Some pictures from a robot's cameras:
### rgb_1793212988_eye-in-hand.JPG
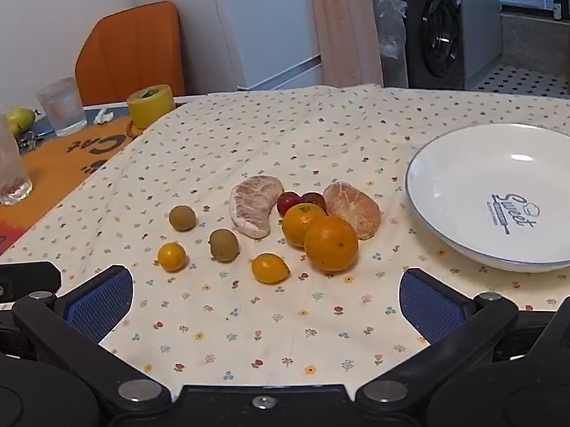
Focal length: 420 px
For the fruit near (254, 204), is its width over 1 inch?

Yes.

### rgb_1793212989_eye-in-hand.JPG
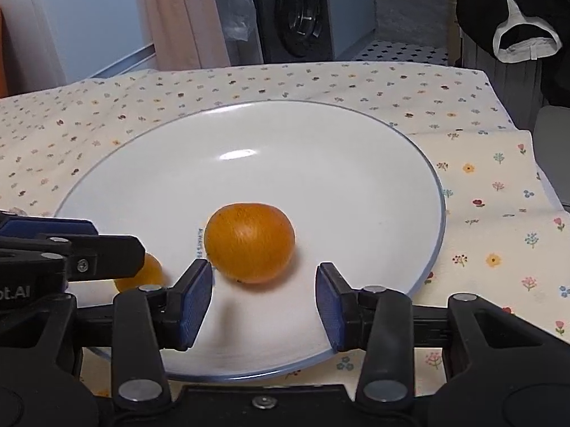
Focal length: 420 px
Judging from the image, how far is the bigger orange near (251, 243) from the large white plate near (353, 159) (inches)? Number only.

4.2

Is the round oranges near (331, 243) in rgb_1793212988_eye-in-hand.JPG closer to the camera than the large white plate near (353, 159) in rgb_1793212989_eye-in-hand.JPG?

No.

